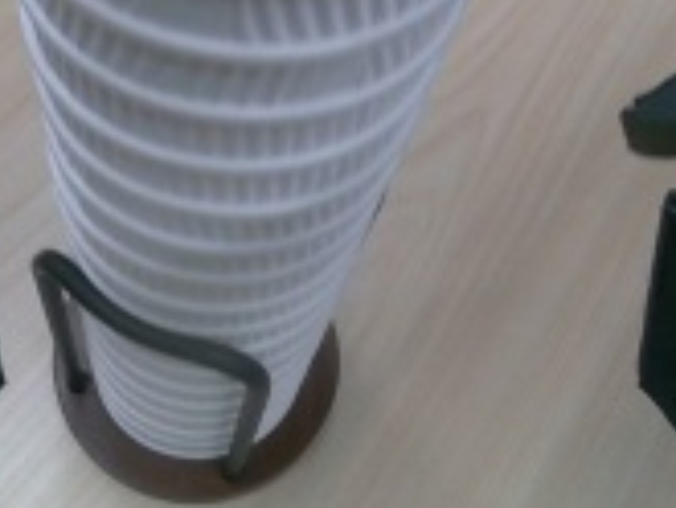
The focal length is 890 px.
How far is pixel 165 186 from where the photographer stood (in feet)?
0.502

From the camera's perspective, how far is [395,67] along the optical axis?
138mm

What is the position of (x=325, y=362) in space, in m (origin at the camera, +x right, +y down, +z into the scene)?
(-0.006, 0.041, 0.343)

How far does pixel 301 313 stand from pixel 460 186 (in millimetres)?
202

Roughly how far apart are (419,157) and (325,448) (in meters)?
0.141

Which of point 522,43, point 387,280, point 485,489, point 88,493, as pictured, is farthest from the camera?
point 522,43

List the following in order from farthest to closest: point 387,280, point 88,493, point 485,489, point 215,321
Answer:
point 387,280, point 485,489, point 88,493, point 215,321

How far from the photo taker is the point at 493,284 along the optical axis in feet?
1.268

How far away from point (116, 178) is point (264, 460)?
0.189 m

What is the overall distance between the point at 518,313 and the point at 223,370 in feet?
0.637

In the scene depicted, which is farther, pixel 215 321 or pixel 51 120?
pixel 215 321

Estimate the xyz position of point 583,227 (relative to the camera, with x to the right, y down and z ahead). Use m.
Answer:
(0.107, -0.013, 0.409)

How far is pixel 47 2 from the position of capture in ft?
0.413

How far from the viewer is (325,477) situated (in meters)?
0.336

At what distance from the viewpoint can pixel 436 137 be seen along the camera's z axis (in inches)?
16.36

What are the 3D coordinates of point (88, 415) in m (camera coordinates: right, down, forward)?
(-0.090, 0.058, 0.314)

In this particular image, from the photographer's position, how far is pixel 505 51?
44.9 centimetres

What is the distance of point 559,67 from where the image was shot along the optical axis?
0.450 m

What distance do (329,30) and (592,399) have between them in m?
0.283

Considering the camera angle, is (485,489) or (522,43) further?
(522,43)

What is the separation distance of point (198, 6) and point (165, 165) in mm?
38

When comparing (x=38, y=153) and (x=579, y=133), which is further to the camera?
(x=579, y=133)

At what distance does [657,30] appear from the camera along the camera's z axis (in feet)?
1.562
